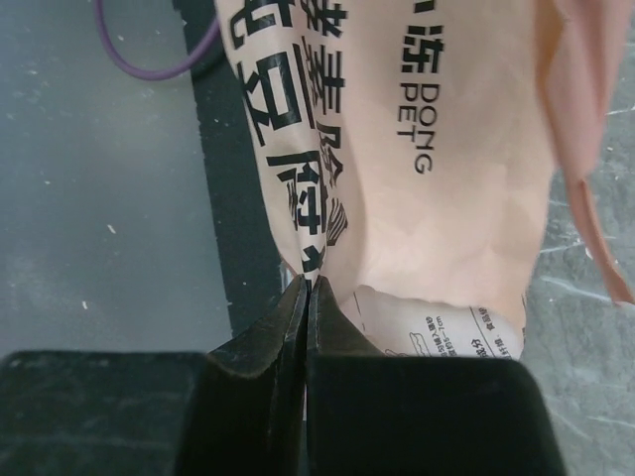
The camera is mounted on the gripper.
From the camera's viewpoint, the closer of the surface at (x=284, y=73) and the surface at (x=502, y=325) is the surface at (x=284, y=73).
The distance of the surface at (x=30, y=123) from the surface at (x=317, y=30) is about 32.7 centimeters.
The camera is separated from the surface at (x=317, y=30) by 13.1 centimeters.
